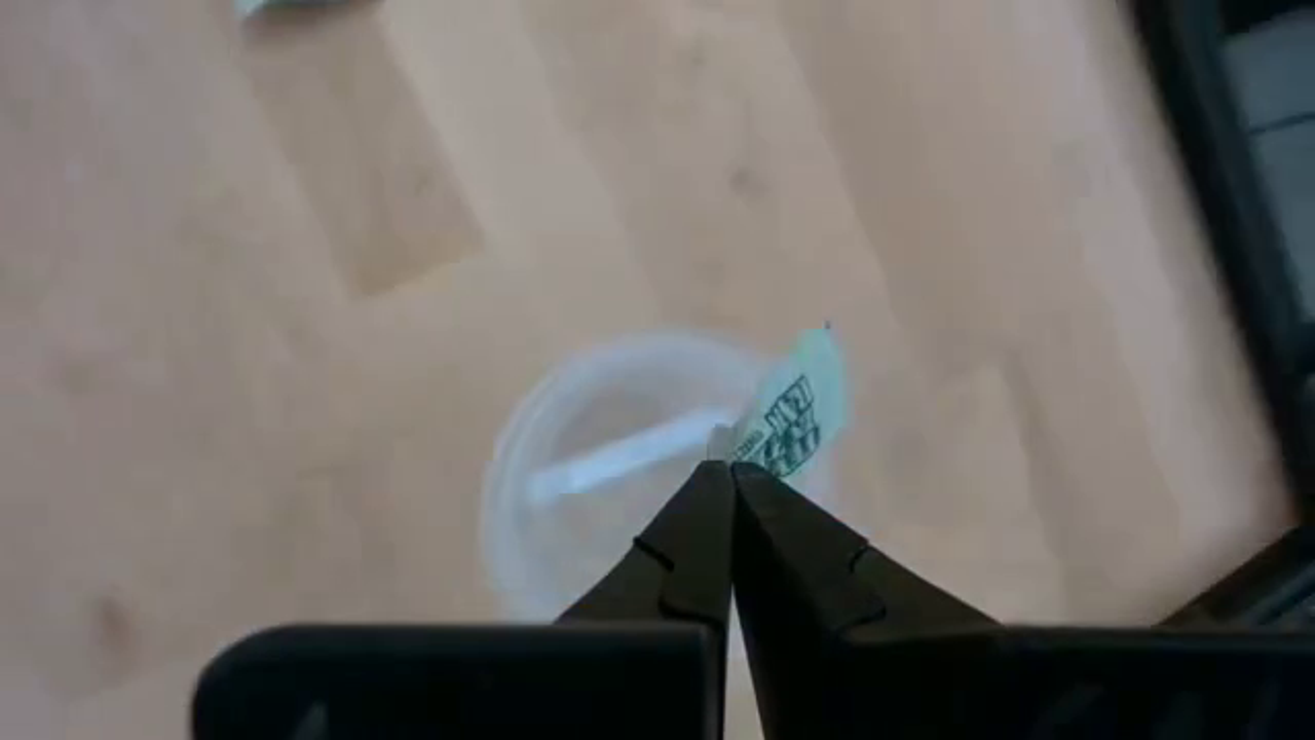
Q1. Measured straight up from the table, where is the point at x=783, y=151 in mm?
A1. 0

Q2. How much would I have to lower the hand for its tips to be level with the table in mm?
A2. 138

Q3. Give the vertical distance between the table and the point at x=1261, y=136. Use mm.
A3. 15

